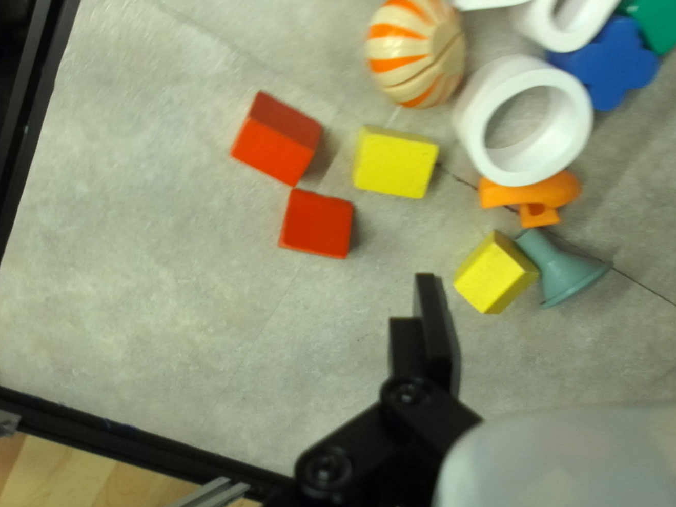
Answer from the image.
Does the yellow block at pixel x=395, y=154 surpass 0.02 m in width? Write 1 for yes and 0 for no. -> 1
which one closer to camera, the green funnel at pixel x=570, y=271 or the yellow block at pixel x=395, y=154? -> The yellow block.
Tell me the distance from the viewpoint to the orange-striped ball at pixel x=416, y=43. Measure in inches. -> Around 10.1 in.
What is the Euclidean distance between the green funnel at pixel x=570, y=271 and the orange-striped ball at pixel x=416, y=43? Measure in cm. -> Around 17.7 cm.
